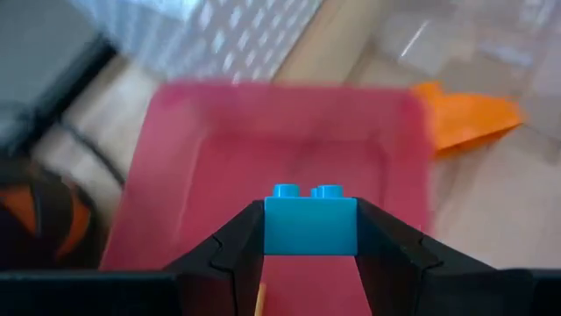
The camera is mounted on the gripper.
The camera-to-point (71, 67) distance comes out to 11 in.
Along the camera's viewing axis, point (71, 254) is 8 in out.
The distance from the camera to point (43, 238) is 7 in.
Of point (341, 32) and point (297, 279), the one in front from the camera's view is point (297, 279).
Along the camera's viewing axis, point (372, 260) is 3 in out.
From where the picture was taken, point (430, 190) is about 9 in away.
